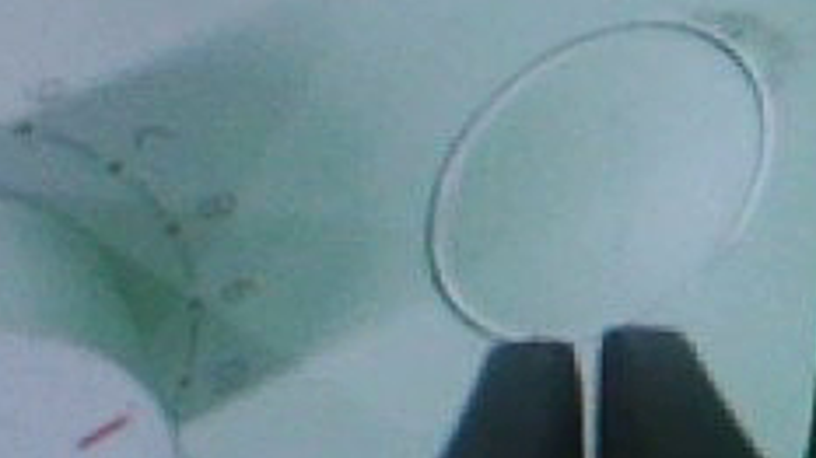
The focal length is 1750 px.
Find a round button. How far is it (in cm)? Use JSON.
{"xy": [600, 173], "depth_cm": 15.5}
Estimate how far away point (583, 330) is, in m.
0.163
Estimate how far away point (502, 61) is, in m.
0.145
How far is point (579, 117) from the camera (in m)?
0.151
